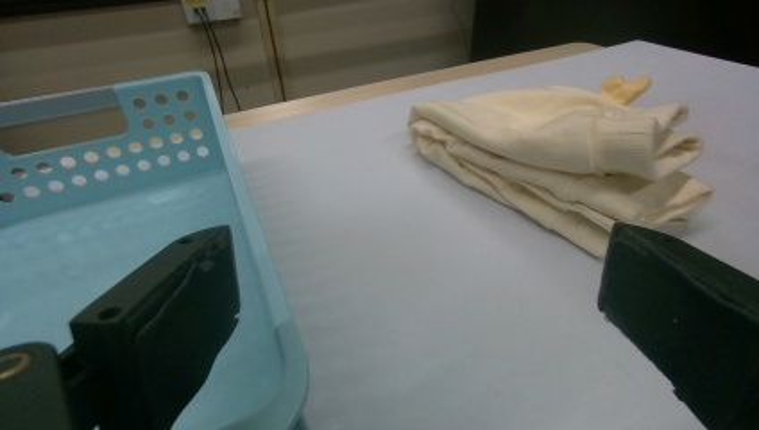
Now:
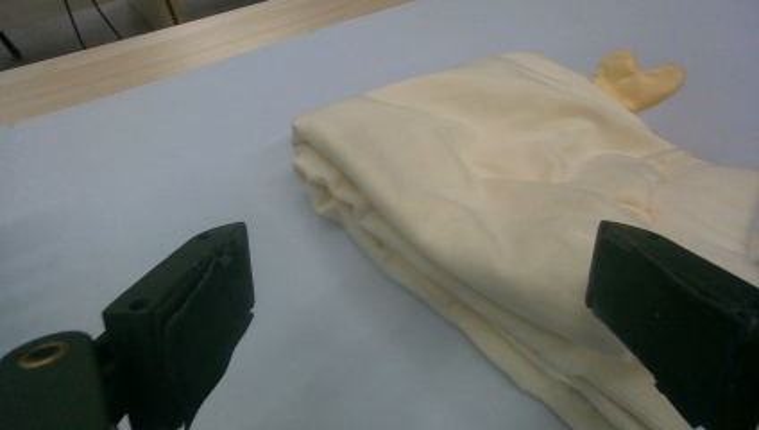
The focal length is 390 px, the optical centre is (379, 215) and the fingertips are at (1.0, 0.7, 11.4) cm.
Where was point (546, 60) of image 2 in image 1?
[566, 85]
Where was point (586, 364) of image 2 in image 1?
[578, 188]
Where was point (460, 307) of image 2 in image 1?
[509, 186]
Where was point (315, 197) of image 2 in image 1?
[423, 146]
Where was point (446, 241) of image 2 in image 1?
[497, 136]
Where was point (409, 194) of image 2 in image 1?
[478, 125]
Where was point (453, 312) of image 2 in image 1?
[505, 193]
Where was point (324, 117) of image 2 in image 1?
[432, 101]
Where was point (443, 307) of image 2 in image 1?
[499, 192]
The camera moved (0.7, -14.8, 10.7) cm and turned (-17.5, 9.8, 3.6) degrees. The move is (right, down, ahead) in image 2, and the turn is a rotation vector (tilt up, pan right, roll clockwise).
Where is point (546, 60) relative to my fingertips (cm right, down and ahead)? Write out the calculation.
Same point in image 1: (566, 85)
Lens distortion: small
Without the rotation = (566, 85) rotated by (17.5, -9.8, -3.6) degrees = (500, -64)
Disparity in y = -64 - 60 = -124 px
Pixels from centre = -64 - 215 = -279 px
Depth = (focal length · move down - pixels from centre · move ahead) / disparity = (390 · (-14.8) - (-279) · 10.7) / (-124) = (-5772 - (-2985.3)) / (-124) = -2786.7 / (-124) = 22.5 cm
Right of the camera = (x - centre x) · depth / focal length = (546 - 379) · 22.5 / 390 = 9.6 cm
Down from the camera = (y - centre y) · depth / focal length = (60 - 215) · 22.5 / 390 = -8.9 cm
From the fingertips = (right, down, depth) - fingertips = (9.6, -8.9, 22.5) - (1.0, 0.7, 11.4) = (8.6, -9.6, 11.1) cm
Would the fingertips close on that exact spot? no
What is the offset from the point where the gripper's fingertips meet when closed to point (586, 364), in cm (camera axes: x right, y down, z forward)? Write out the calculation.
Same point in image 1: (578, 188)
Lens distortion: small
Without the rotation = (578, 188) rotated by (17.5, -9.8, -3.6) degrees = (505, 57)
Disparity in y = 57 - 364 = -307 px
Pixels from centre = 57 - 215 = -158 px
Depth = (focal length · move down - pixels from centre · move ahead) / disparity = (390 · (-14.8) - (-158) · 10.7) / (-307) = (-5772 - (-1690.6)) / (-307) = -4081.4 / (-307) = 13.3 cm
Right of the camera = (x - centre x) · depth / focal length = (586 - 379) · 13.3 / 390 = 7.1 cm
Down from the camera = (y - centre y) · depth / focal length = (364 - 215) · 13.3 / 390 = 5.1 cm
From the fingertips = (right, down, depth) - fingertips = (7.1, 5.1, 13.3) - (1.0, 0.7, 11.4) = (6.1, 4.4, 1.9) cm
Would the fingertips close on that exact spot? no
